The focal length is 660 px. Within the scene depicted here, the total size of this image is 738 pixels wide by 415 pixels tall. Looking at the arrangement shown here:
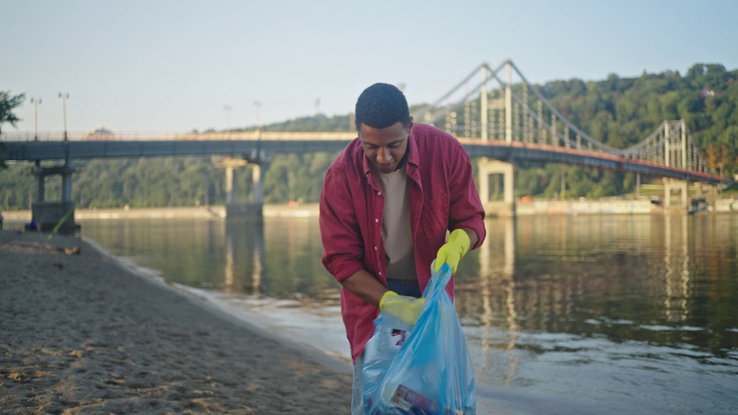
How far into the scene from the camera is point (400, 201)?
2.88m

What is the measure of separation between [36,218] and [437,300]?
43.9 metres

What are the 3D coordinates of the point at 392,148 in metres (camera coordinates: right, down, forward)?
(0.09, -0.24, 2.68)

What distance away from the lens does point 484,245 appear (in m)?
29.5

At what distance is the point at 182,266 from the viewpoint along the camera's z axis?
21.3 meters

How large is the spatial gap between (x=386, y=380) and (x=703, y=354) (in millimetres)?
5732

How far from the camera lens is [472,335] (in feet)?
28.2

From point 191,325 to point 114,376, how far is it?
142 inches

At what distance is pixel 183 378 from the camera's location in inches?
202

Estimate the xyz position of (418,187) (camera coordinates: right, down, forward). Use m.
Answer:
(0.21, -0.09, 2.79)

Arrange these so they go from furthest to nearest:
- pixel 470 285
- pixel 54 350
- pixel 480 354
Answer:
pixel 470 285, pixel 480 354, pixel 54 350

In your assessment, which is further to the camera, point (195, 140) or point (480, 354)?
point (195, 140)

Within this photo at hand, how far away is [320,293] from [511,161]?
204ft

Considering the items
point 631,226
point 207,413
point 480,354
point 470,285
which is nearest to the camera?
point 207,413

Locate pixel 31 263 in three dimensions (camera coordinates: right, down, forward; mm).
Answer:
(-6324, 1055, 12414)

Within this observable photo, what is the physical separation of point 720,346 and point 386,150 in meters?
6.32

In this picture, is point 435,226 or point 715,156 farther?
point 715,156

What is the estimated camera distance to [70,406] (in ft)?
12.7

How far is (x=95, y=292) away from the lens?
9.89 m

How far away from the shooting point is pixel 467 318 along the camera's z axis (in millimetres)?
9977

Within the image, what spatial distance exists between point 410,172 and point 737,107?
54.0 ft

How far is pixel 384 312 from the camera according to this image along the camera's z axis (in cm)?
274
